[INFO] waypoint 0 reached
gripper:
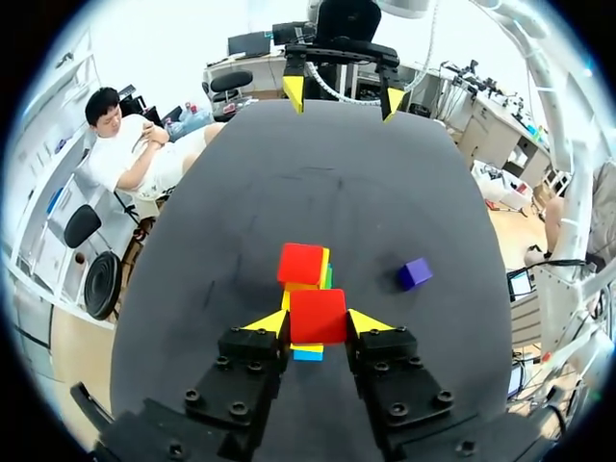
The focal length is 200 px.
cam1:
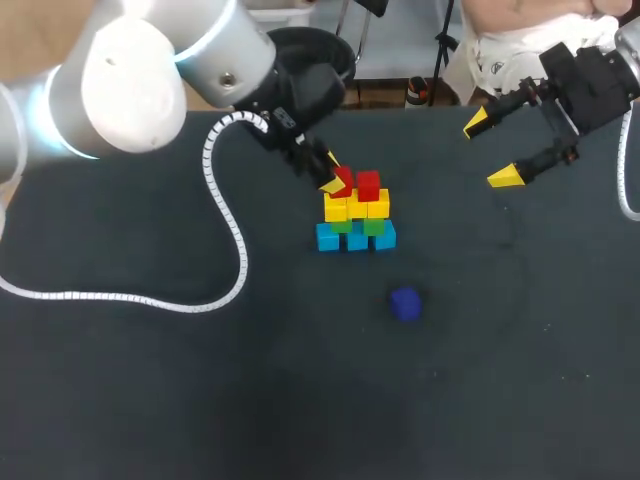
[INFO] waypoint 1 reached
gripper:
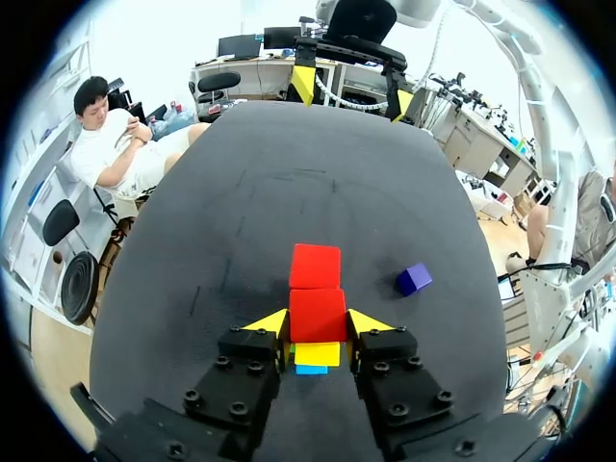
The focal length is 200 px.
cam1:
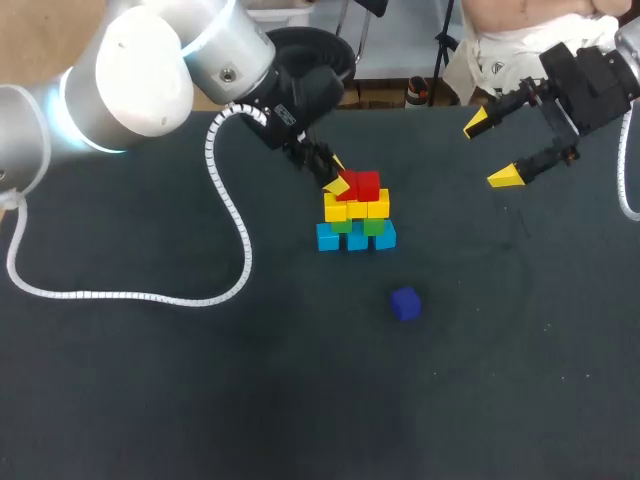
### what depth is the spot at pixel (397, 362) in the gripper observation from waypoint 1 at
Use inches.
2.4

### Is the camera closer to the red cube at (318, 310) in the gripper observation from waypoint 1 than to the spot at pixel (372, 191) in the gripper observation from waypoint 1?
Yes

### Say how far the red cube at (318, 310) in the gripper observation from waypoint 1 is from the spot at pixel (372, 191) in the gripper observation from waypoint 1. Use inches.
11.5

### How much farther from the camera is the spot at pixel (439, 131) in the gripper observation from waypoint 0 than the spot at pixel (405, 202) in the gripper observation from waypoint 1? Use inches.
5.9

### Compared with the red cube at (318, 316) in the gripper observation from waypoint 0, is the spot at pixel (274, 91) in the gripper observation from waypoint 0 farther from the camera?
Yes

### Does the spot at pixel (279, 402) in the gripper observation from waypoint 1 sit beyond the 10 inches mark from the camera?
No

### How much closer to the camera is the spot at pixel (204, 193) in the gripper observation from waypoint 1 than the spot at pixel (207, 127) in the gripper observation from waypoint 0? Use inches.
23.7

